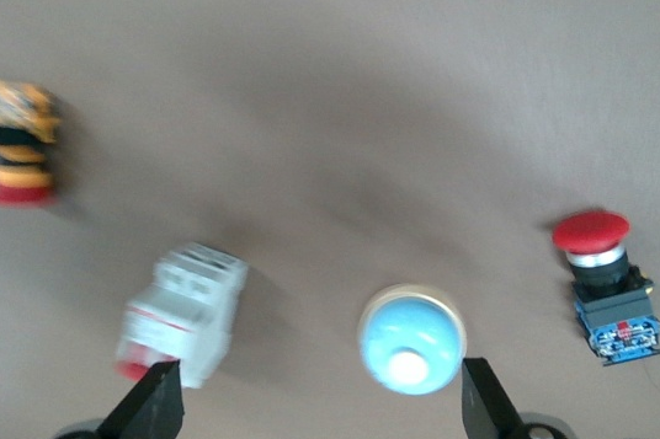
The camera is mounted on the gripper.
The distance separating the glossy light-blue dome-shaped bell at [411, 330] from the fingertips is one hundred sixteen millimetres.
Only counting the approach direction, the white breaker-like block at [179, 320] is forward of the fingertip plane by ninety-eight millimetres.
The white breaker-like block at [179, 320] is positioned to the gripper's left.
